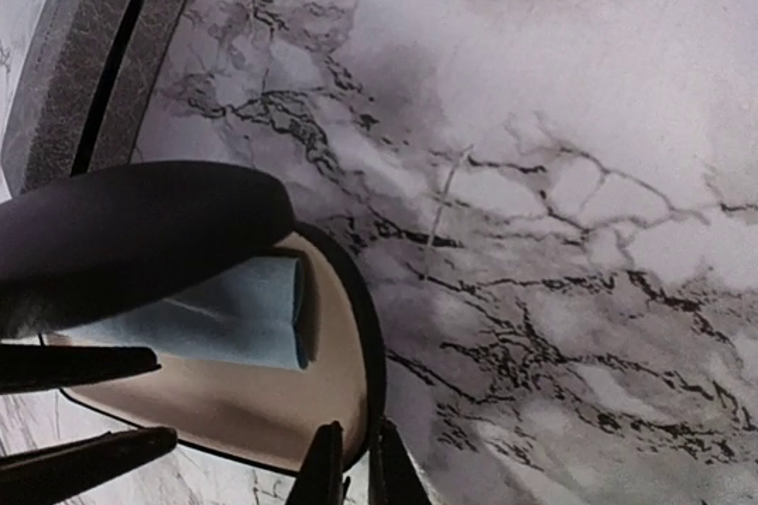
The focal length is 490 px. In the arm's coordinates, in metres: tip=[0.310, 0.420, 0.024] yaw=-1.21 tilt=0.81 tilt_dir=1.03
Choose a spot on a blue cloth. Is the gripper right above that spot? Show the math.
Blue cloth: pixel (236, 318)
Spot straight below the gripper: (375, 435)
Error right in the image ≈ -0.032 m
Error up in the image ≈ 0.027 m
Image right, in the arm's axes = (cos(yaw), sin(yaw)) = (cos(-1.21), sin(-1.21)) = (0.353, -0.936)
Image up, in the arm's axes = (-sin(yaw), cos(yaw)) = (0.936, 0.353)
Move = error right × image right + error up × image up = -0.032 × (0.353, -0.936) + 0.027 × (0.936, 0.353) = (0.014, 0.039) m
Goal = tip + move = (0.310, 0.420) + (0.014, 0.039) = (0.324, 0.459) m
Distance to move = √(0.014² + 0.039²) = 0.041 m
Lined up (within 0.02 m)? 0.041 ≥ 0.02, so no
